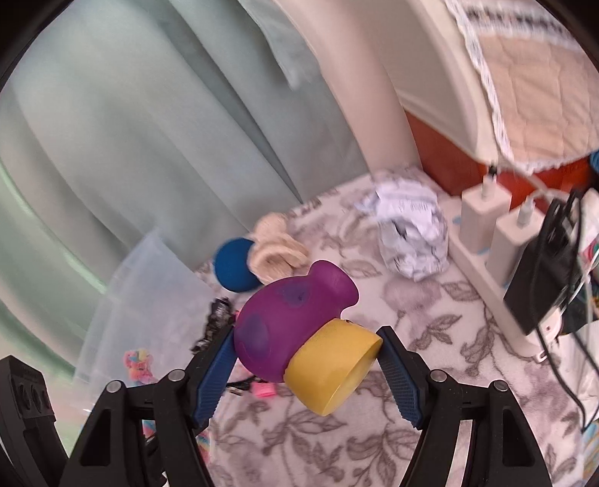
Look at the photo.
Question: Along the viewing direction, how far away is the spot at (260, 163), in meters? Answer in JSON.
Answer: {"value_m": 0.336}

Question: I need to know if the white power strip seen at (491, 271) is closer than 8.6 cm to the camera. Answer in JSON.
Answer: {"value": false}

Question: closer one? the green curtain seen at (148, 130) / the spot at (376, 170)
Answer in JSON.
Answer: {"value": "green curtain seen at (148, 130)"}

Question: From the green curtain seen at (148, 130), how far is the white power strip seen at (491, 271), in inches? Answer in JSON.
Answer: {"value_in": 18.3}

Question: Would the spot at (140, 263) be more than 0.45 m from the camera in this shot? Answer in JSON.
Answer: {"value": false}

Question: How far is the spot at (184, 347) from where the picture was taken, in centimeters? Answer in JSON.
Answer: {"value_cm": 30.6}

